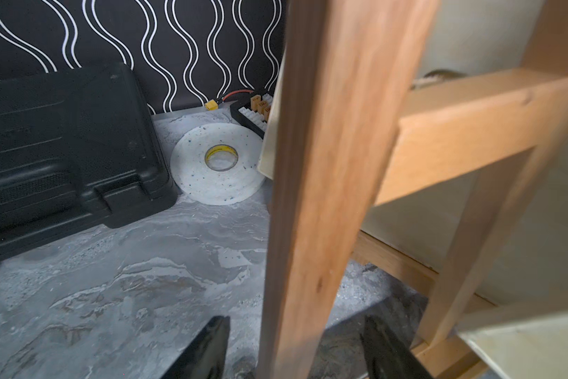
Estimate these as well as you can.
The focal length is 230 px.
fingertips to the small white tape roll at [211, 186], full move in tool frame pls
4.1 in left, 1.0 in down, 7.5 in forward

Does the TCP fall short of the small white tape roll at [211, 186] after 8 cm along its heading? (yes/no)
yes

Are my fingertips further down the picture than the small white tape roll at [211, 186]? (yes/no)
yes

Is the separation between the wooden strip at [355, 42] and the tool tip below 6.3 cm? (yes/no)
no

